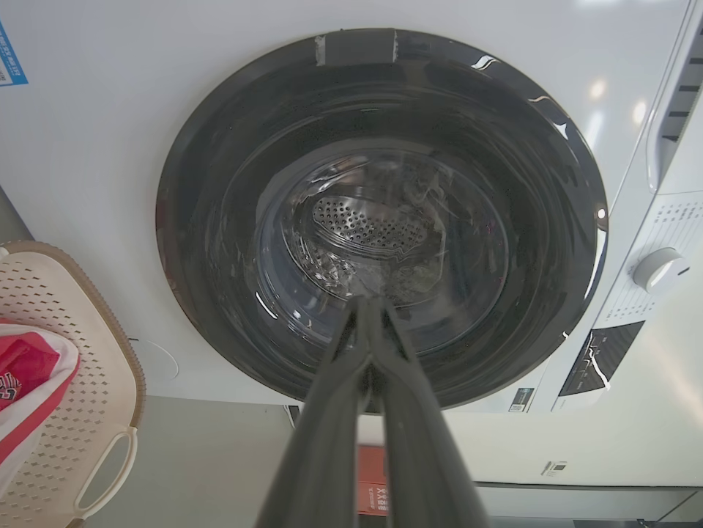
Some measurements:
> I'm trying to tell which is farther from the camera, the basket seen at [89, 345] or the spot at [423, 88].
A. the spot at [423, 88]
B. the basket seen at [89, 345]
B. the basket seen at [89, 345]
> I'm trying to tell which is farther from the camera, the spot at [524, 210] or the spot at [454, 100].
A. the spot at [454, 100]
B. the spot at [524, 210]
B. the spot at [524, 210]
> I'm trying to tell which is farther from the camera, the spot at [160, 339] or the spot at [83, 353].
A. the spot at [83, 353]
B. the spot at [160, 339]
B. the spot at [160, 339]
> I'm trying to tell which is farther from the camera, the spot at [591, 135] or the spot at [159, 278].
A. the spot at [159, 278]
B. the spot at [591, 135]
A. the spot at [159, 278]
